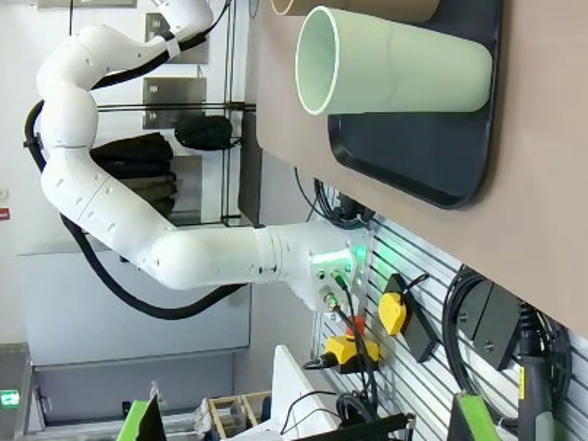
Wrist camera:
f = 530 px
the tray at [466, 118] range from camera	47.5 centimetres
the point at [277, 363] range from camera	133.6 centimetres
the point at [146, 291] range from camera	417.2 centimetres
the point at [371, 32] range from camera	38.4 centimetres
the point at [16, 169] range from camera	400.2 centimetres
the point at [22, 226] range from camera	413.0 centimetres
